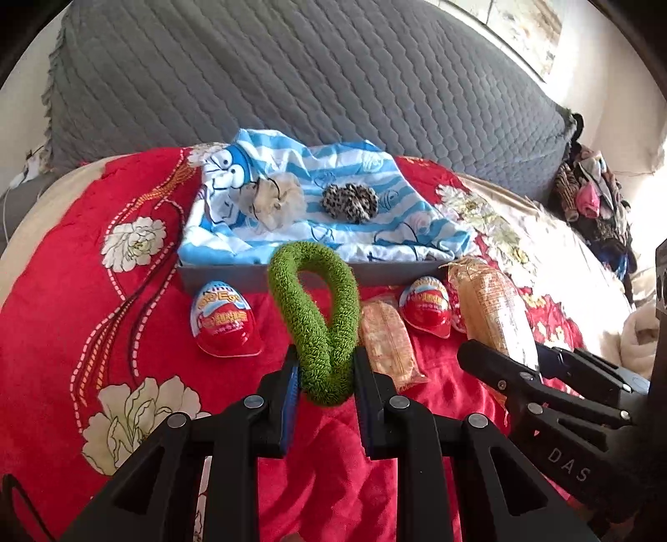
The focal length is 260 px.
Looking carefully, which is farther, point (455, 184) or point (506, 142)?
point (506, 142)

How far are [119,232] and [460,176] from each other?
2.848 feet

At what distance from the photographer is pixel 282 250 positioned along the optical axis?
0.466 ft

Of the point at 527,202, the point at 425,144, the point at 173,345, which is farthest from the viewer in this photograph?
the point at 527,202

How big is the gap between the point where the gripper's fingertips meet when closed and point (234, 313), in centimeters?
9.3

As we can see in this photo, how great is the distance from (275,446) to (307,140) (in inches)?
25.60

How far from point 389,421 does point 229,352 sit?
149mm

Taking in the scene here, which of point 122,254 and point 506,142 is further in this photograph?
point 506,142

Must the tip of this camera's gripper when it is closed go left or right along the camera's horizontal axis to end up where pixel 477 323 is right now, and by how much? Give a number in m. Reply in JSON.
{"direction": "right", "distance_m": 0.083}

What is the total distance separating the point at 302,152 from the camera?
356 mm

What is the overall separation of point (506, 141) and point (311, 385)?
107.6 cm

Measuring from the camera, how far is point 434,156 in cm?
68.8

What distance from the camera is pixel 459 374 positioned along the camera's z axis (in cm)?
21.4

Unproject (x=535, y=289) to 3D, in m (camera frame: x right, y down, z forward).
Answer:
(0.324, 0.006, 0.312)

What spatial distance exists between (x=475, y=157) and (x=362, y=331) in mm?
851

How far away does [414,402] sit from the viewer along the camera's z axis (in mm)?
77

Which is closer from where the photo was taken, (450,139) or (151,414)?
(151,414)

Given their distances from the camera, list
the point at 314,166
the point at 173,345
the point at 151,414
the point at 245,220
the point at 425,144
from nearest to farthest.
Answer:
the point at 151,414 < the point at 173,345 < the point at 245,220 < the point at 314,166 < the point at 425,144

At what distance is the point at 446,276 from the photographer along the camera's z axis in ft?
0.893

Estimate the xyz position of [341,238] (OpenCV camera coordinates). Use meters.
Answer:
(0.014, -0.058, 0.313)

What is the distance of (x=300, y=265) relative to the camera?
14.7 centimetres

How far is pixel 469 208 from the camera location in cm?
43.9

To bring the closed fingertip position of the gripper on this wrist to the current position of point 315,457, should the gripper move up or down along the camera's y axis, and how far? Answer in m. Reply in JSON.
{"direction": "down", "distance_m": 0.087}

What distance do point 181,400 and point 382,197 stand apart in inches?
14.53

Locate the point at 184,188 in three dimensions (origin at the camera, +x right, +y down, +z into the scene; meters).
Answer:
(-0.217, -0.146, 0.322)

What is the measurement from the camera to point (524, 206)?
70.6cm

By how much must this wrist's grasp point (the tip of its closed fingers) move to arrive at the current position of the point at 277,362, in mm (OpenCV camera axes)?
(-42, 29, 72)
